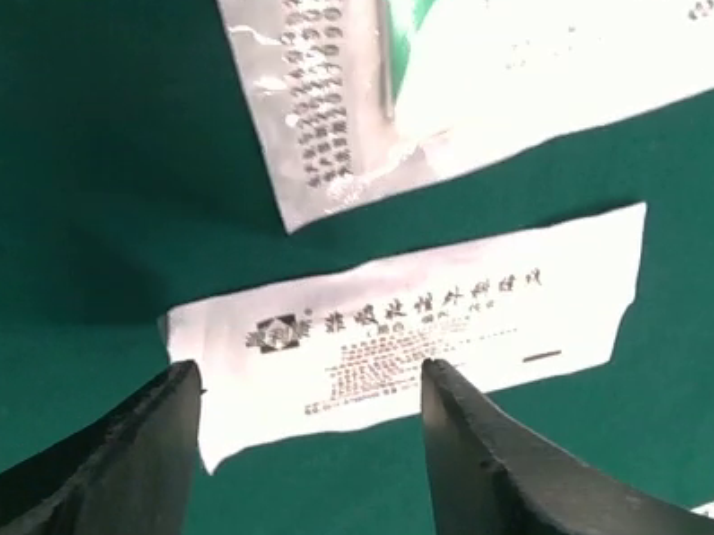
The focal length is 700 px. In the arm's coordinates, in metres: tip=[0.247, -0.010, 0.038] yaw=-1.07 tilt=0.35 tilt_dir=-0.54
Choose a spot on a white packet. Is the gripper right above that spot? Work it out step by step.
White packet: pixel (580, 4)
Going straight down, the gripper lands at: (284, 295)
Gap right in the picture ≈ 0.063 m
Gap up in the picture ≈ 0.065 m
Picture right, in the arm's axes = (cos(yaw), sin(yaw)) = (cos(-1.07), sin(-1.07)) = (0.480, -0.877)
Picture up, in the arm's axes = (-sin(yaw), cos(yaw)) = (0.877, 0.480)
Move = gap right × picture right + gap up × picture up = 0.063 × (0.480, -0.877) + 0.065 × (0.877, 0.480) = (0.087, -0.024) m
New position = tip + move = (0.247, -0.010) + (0.087, -0.024) = (0.334, -0.034) m
Length of the move = √(0.087² + (-0.024)²) = 0.090 m
Lined up (within 0.02 m)? 0.090 ≥ 0.02, so no
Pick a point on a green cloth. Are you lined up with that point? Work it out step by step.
Green cloth: pixel (13, 166)
Going straight down, the gripper lands at: (284, 295)
Gap right in the picture ≈ -0.048 m
Gap up in the picture ≈ 0.045 m
Picture right, in the arm's axes = (cos(yaw), sin(yaw)) = (cos(-1.07), sin(-1.07)) = (0.480, -0.877)
Picture up, in the arm's axes = (-sin(yaw), cos(yaw)) = (0.877, 0.480)
Move = gap right × picture right + gap up × picture up = -0.048 × (0.480, -0.877) + 0.045 × (0.877, 0.480) = (0.016, 0.064) m
New position = tip + move = (0.247, -0.010) + (0.016, 0.064) = (0.263, 0.054) m
Length of the move = √(0.016² + 0.064²) = 0.066 m
Lined up (within 0.02 m)? 0.066 ≥ 0.02, so no
